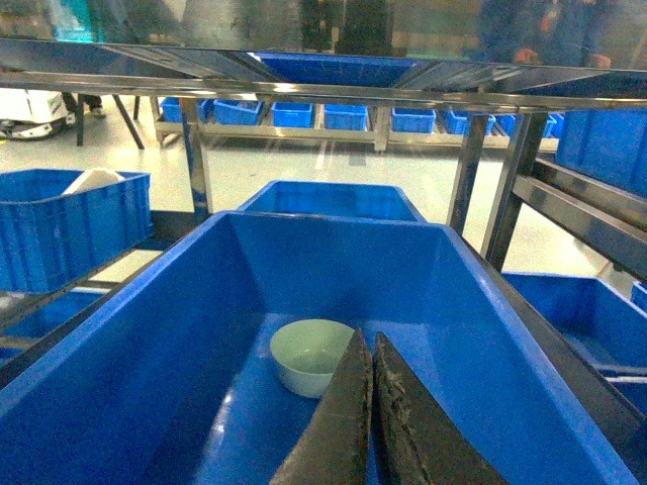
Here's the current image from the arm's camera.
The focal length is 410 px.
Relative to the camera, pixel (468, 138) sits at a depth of 0.91 m.
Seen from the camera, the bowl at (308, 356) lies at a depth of 0.54 m.
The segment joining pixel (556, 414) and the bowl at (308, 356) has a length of 0.34 m.
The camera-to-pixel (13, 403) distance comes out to 0.23 m.
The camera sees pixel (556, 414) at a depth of 0.25 m.
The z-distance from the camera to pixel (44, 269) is 0.69 m.
